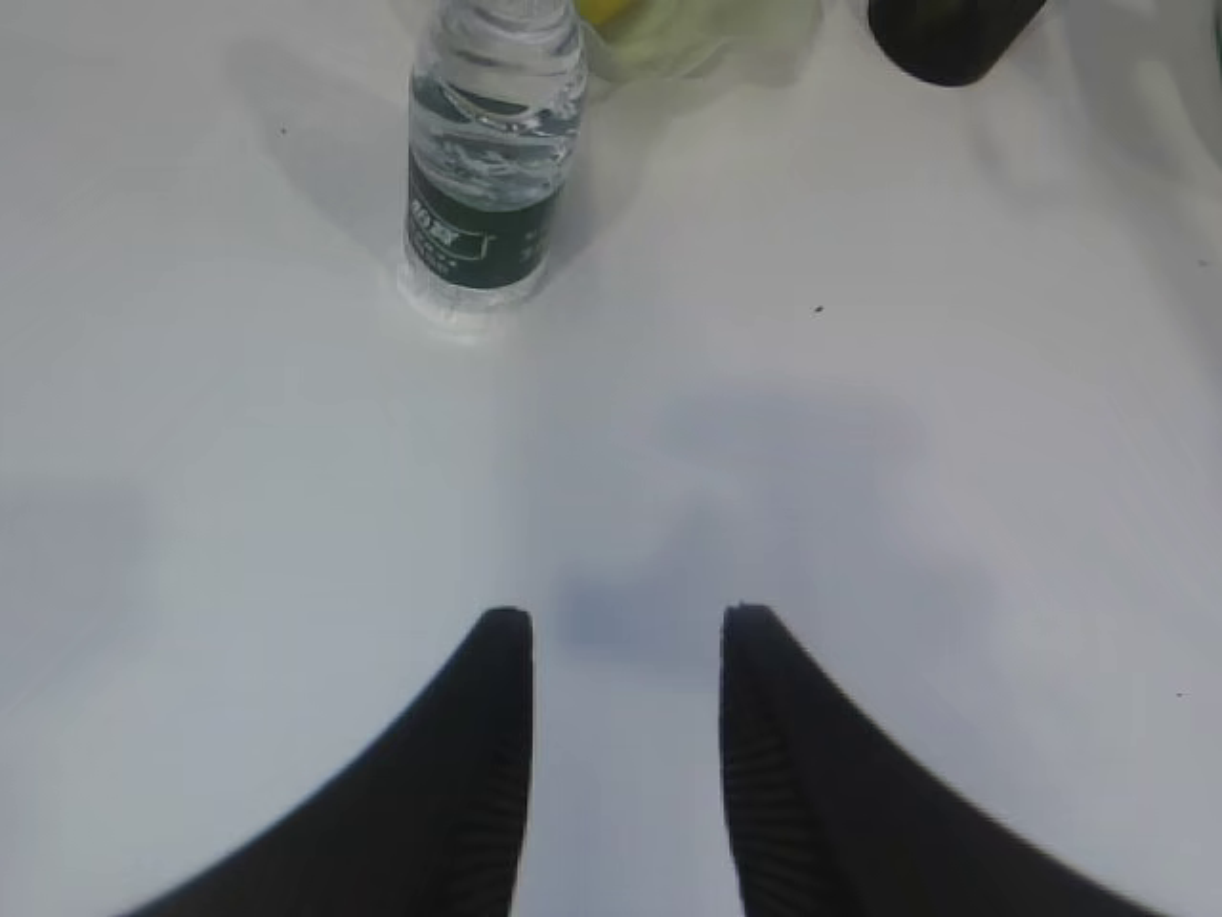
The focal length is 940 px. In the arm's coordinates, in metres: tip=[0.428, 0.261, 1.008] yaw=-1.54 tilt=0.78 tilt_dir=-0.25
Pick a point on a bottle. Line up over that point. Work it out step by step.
Bottle: pixel (499, 75)
Where the gripper would land: (444, 752)
Error right in the picture ≈ -0.010 m, after correcting for the viewing angle (in raw pixels, the point is right of the landing spot)
Error up in the picture ≈ 0.186 m
Picture right, in the arm's axes = (cos(yaw), sin(yaw)) = (cos(-1.54), sin(-1.54)) = (0.031, -1.000)
Picture up, in the arm's axes = (-sin(yaw), cos(yaw)) = (1.000, 0.031)
Move = error right × picture right + error up × picture up = -0.010 × (0.031, -1.000) + 0.186 × (1.000, 0.031) = (0.186, 0.016) m
New position = tip + move = (0.428, 0.261) + (0.186, 0.016) = (0.614, 0.277) m
Length of the move = √(0.186² + 0.016²) = 0.187 m
Lined up already (within 0.02 m)? 0.187 ≥ 0.02, so no
